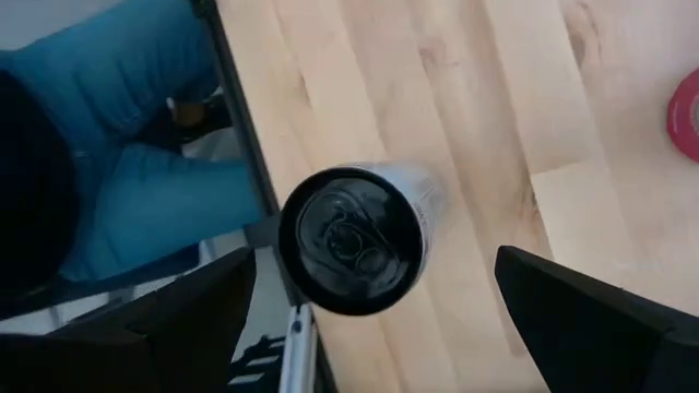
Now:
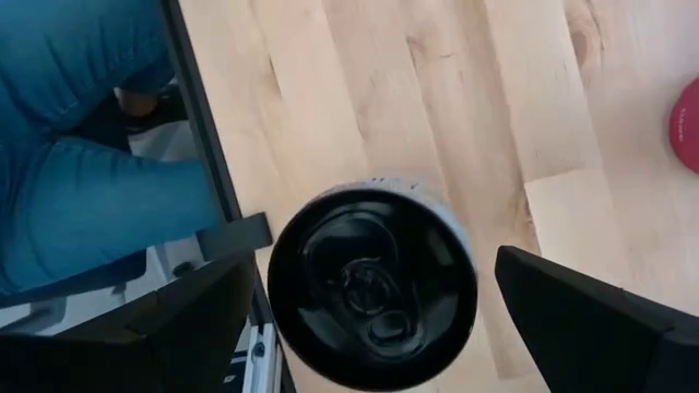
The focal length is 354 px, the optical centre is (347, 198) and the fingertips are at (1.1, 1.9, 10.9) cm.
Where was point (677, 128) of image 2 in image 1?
[672, 120]
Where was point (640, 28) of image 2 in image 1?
[636, 29]
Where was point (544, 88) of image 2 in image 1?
[547, 88]
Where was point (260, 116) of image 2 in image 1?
[293, 122]
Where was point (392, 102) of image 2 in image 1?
[408, 106]
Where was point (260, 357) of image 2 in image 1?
[298, 333]
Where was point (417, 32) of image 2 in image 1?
[429, 44]
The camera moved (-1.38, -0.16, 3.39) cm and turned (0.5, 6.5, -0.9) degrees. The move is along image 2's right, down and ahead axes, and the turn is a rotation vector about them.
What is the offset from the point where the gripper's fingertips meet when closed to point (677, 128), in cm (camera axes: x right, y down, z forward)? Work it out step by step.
Same point in image 1: (672, 120)
Lens distortion: small
Without the rotation = (672, 120) rotated by (-0.5, -6.5, 0.9) degrees = (605, 134)
Disparity in x = 605 − 677 = -72 px
Pixels from centre = 605 − 347 = 258 px
Depth = (focal length × move right − pixels from centre × move ahead) ÷ disparity = (354 × (-1.38) − 258 × 3.39) ÷ (-72) = (-488.52 − 874.62) ÷ (-72) = -1363.14 ÷ (-72) = 18.9 cm
Right of the camera ≈ 17.9 cm
Down from the camera ≈ -3.8 cm
From the fingertips = (right, down, depth) − fingertips = (17.9, -3.8, 18.9) − (1.1, 1.9, 10.9) = (16.8, -5.7, 8.0) cm
Between the fingers? no
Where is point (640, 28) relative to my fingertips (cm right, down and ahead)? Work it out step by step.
Same point in image 1: (636, 29)
Lens distortion: small
Without the rotation = (636, 29) rotated by (-0.5, -6.5, 0.9) degrees = (576, 50)
Disparity in x = 576 − 640 = -64 px
Pixels from centre = 576 − 347 = 229 px
Depth = (focal length × move right − pixels from centre × move ahead) ÷ disparity = (354 × (-1.38) − 229 × 3.39) ÷ (-64) = (-488.52 − 776.31) ÷ (-64) = -1264.83 ÷ (-64) = 19.8 cm
Right of the camera ≈ 16.6 cm
Down from the camera ≈ -9.6 cm
From the fingertips = (right, down, depth) − fingertips = (16.6, -9.6, 19.8) − (1.1, 1.9, 10.9) = (15.5, -11.5, 8.9) cm
Between the fingers? no
